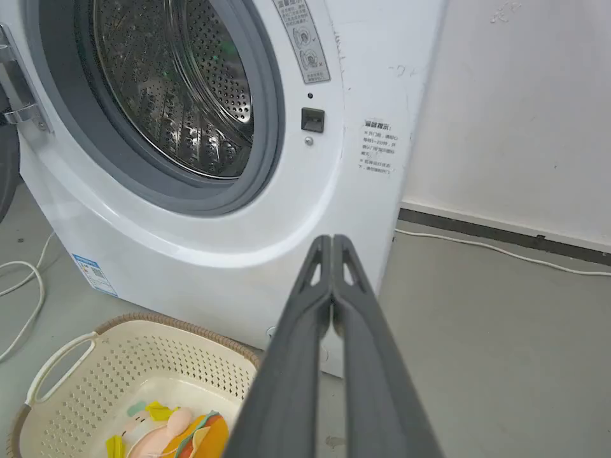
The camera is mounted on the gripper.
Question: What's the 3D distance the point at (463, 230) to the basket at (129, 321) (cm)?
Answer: roughly 83.1 centimetres

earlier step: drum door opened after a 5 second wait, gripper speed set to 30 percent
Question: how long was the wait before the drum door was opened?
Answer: the wait was 5 seconds.

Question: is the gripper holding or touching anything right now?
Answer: no, the gripper is closed and isn't holding anything.

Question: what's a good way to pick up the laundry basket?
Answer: grip it by the handle or rim

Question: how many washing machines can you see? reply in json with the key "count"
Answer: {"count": 1}

